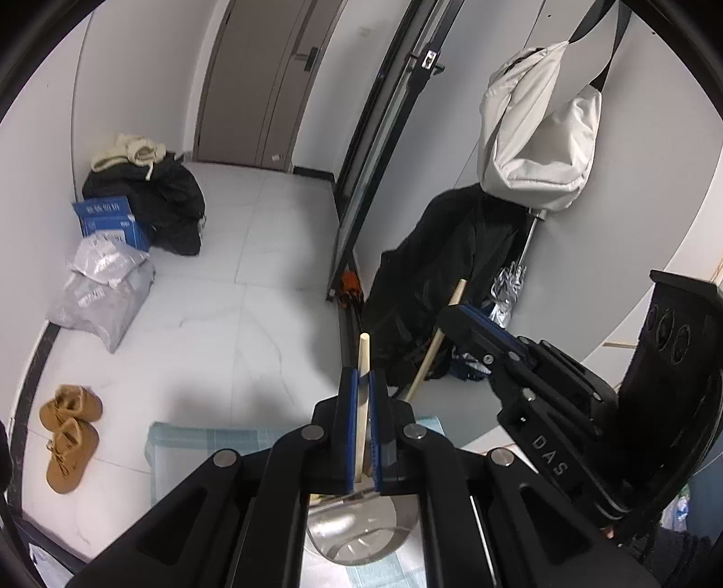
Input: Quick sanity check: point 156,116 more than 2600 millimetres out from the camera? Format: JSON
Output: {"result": false}
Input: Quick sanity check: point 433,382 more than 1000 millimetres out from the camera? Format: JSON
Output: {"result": false}
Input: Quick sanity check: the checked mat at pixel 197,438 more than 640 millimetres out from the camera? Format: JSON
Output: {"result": false}
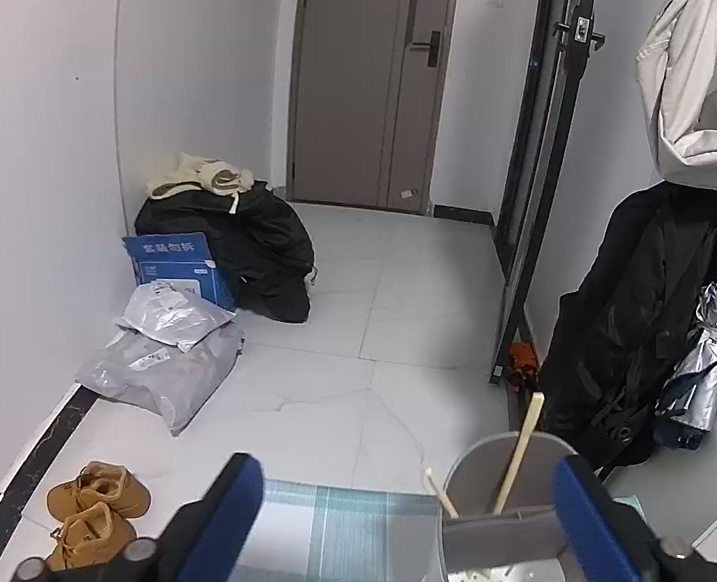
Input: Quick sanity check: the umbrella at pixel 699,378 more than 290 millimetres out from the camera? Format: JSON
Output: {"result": true}
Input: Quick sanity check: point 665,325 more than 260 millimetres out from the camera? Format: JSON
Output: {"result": true}
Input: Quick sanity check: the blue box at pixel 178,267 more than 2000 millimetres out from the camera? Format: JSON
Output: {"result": false}
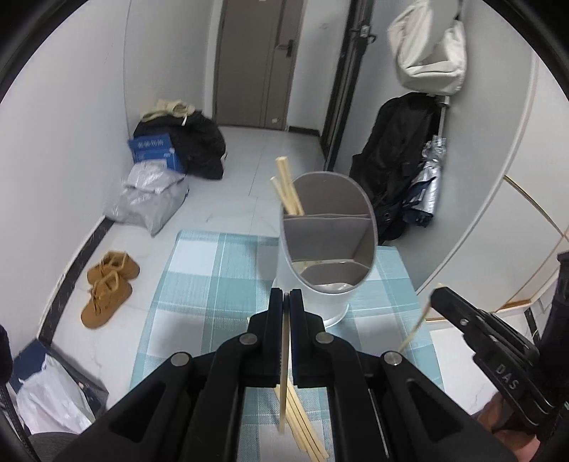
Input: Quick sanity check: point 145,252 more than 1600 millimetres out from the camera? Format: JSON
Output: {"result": false}
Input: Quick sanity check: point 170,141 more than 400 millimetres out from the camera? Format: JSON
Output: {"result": true}
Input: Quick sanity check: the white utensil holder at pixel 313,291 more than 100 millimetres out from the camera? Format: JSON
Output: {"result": true}
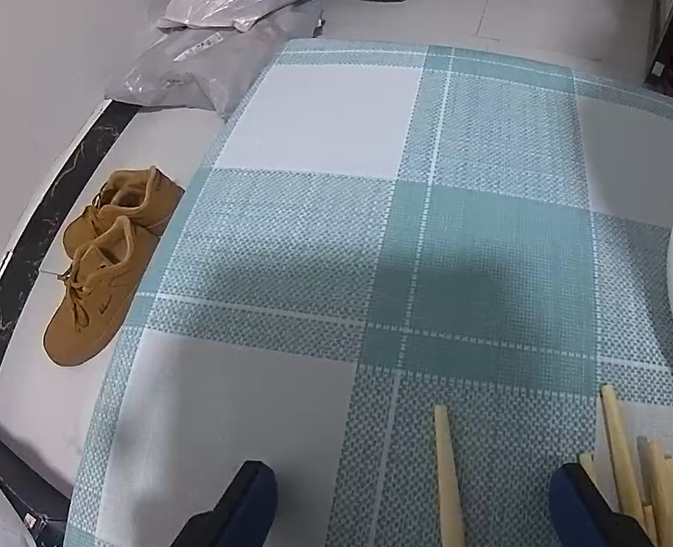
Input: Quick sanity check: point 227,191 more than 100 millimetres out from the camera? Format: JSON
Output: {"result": true}
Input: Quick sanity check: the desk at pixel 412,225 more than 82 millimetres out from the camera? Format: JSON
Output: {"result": true}
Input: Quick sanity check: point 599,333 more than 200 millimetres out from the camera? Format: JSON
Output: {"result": false}
